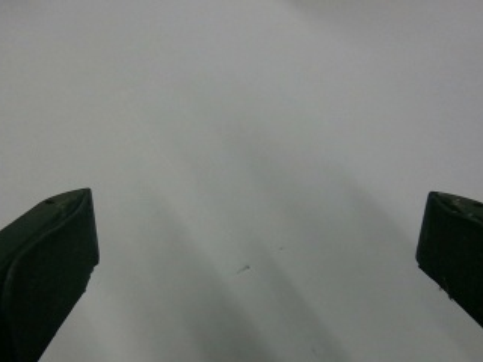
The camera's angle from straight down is 27 deg.
